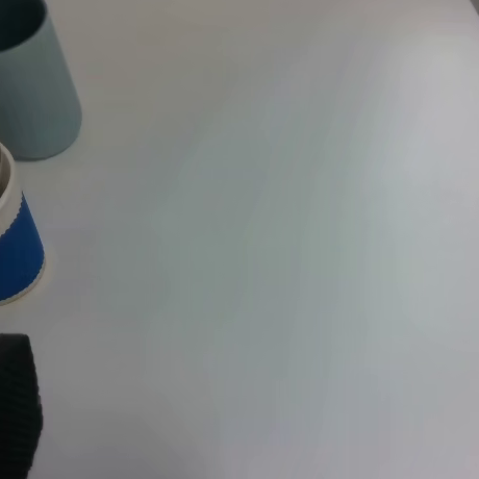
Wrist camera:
Q: If I draw an arrow from the gripper to the teal cup, does it point right or left?
A: Left.
Q: If this photo were printed and then turned round through a full circle, which side would the teal cup be on, left or right?
A: Left.
